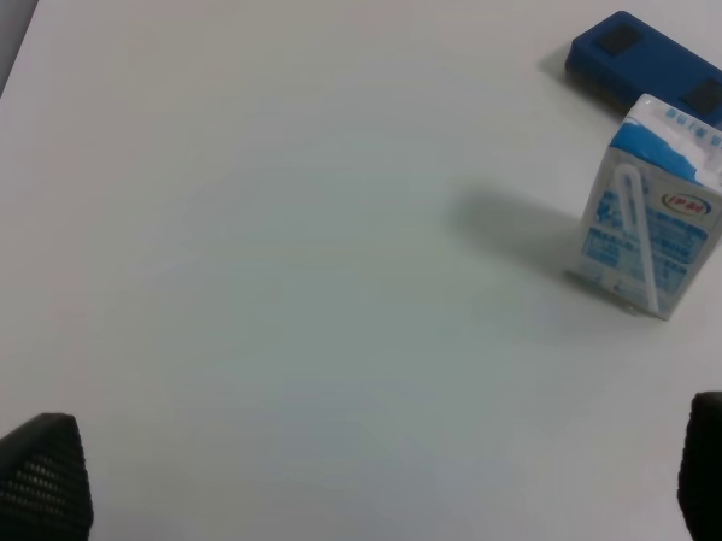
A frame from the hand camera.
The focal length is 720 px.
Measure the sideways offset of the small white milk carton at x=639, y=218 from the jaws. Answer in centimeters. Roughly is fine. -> 12 cm right.
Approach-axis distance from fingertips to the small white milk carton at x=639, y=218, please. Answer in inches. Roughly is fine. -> 8 in.
